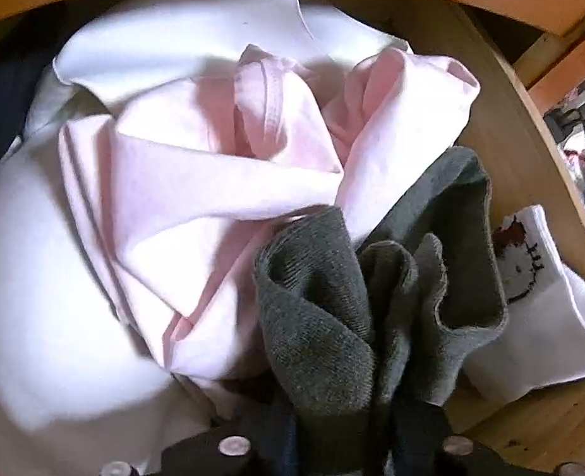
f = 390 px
Along the camera's viewing axis, the white garment seen at (39, 282) is 89 millimeters out.
Along the camera's viewing axis, the pink garment seen at (216, 169) is 91 millimeters out.
Along the camera's viewing axis, pixel (377, 330) is 105 millimeters out.
Along the camera's viewing axis, the open wooden drawer seen at (538, 194) is 174 millimeters out.
Along the camera's viewing axis, the bunched grey garment seen at (355, 320) is 102 millimeters out.
Along the camera's viewing axis, pixel (197, 81) is 101 millimeters out.
Pixel (151, 30) lies at roughly 113 millimeters from the camera.
